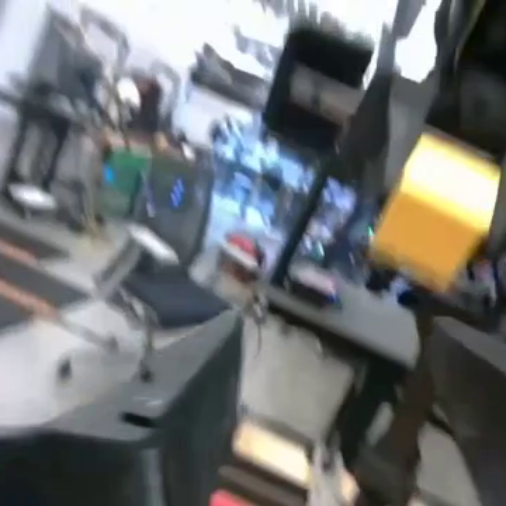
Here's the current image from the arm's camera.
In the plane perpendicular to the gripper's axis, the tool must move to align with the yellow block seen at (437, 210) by 33 millimetres to the right and 20 millimetres up.
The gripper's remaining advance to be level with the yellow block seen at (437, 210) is 46 millimetres.
